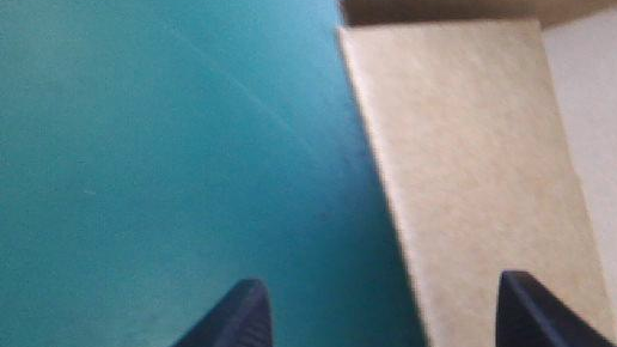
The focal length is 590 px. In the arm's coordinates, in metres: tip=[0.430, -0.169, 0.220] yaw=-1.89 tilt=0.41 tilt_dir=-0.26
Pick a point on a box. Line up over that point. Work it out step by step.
Box: at (559, 79)
Where the gripper would land: (389, 251)
Error right in the image ~ 0.073 m
Error up in the image ~ 0.070 m
Image right, in the arm's axes = (cos(yaw), sin(yaw)) = (cos(-1.89), sin(-1.89)) = (-0.314, -0.949)
Image up, in the arm's axes = (-sin(yaw), cos(yaw)) = (0.949, -0.314)
Move = error right * image right + error up * image up = 0.073 * (-0.314, -0.949) + 0.070 * (0.949, -0.314) = (0.044, -0.091) m
New position = tip + move = (0.430, -0.169) + (0.044, -0.091) = (0.474, -0.260) m
Distance to move = sqrt(0.044**2 + (-0.091)**2) = 0.101 m
Lined up to begin with (within 0.02 m)? 0.101 >= 0.02, so no
